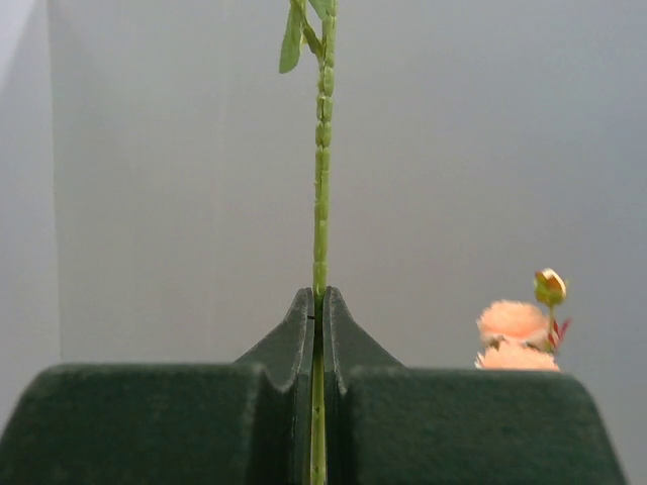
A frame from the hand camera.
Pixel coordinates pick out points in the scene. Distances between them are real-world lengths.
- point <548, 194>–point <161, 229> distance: 681 mm.
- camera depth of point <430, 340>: 657 mm.
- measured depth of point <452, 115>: 608 mm.
